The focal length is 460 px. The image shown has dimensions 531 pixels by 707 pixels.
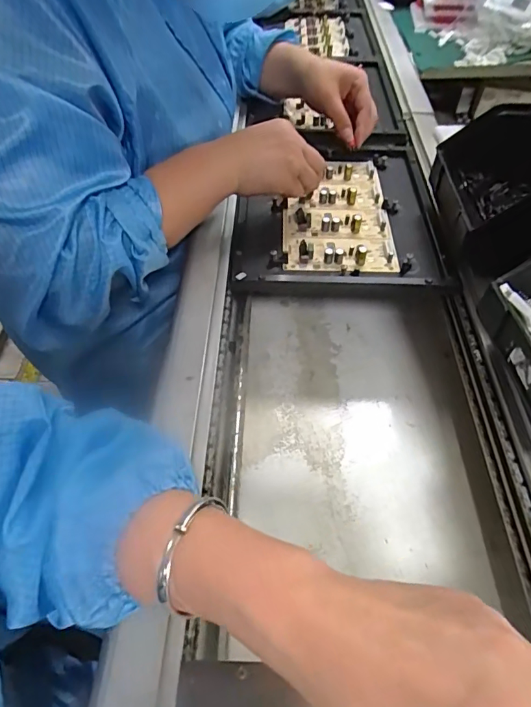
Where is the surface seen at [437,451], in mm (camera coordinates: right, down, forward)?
(181, 103, 479)

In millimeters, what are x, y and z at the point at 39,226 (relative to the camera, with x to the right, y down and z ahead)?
(-181, -103, 367)

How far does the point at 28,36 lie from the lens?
338 millimetres

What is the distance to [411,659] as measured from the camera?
6.94 inches

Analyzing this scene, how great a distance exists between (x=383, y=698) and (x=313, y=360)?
1.304 ft

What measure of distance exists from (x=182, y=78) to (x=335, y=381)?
0.36m

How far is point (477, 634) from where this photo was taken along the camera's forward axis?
0.601 ft

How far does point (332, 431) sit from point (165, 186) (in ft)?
0.99

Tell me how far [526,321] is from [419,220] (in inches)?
8.99

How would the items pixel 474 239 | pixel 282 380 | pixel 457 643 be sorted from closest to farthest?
pixel 457 643 < pixel 474 239 < pixel 282 380

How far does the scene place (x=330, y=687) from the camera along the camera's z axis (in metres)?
0.18

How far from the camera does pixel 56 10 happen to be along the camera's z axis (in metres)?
0.35

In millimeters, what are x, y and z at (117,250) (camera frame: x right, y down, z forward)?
(-127, -89, 391)

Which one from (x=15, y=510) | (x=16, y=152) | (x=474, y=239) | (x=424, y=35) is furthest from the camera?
(x=424, y=35)

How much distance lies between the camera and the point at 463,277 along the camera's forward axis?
47.0 cm

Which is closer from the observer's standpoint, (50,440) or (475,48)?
(50,440)

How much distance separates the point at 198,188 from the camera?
45.6 centimetres

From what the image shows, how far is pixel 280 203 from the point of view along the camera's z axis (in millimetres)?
558

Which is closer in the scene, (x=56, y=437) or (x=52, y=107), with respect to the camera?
(x=56, y=437)

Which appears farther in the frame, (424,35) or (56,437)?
(424,35)

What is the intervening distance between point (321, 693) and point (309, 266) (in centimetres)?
39.1

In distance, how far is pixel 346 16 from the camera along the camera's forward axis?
1.06 m

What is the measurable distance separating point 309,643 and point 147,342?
0.49 meters
